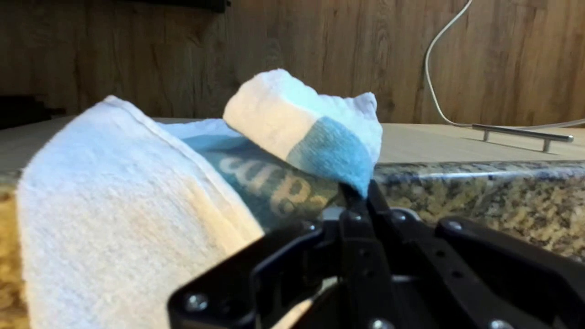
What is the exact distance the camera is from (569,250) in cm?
26.6

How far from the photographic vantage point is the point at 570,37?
124.5cm

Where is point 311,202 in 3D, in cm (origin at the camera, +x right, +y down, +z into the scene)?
(0.8, 1.8, 16.1)

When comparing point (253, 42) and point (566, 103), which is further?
point (566, 103)

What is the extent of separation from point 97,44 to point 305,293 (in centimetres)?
93.0

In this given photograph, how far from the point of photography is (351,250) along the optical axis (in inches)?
3.91

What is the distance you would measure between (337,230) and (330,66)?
0.95 metres

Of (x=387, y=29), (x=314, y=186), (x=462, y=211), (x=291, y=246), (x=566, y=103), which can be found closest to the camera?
(x=291, y=246)

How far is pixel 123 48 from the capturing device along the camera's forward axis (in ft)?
2.78

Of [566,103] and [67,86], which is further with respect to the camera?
[566,103]

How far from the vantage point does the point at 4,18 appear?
76.9 centimetres

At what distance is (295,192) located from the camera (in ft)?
0.53

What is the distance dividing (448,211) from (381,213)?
0.11m

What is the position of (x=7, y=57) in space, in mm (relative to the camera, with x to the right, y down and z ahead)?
(-673, -253, 787)

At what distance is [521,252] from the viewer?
0.344 ft

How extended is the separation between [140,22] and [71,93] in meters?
0.25

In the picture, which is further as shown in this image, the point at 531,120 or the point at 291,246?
the point at 531,120

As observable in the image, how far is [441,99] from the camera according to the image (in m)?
1.16

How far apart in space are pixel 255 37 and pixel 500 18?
0.85 metres

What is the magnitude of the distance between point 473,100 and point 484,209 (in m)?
1.11

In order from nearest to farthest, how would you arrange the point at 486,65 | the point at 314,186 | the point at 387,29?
the point at 314,186
the point at 387,29
the point at 486,65

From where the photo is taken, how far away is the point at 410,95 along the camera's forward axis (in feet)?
3.67

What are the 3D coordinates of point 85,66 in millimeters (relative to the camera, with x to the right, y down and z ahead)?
(-520, -247, 833)
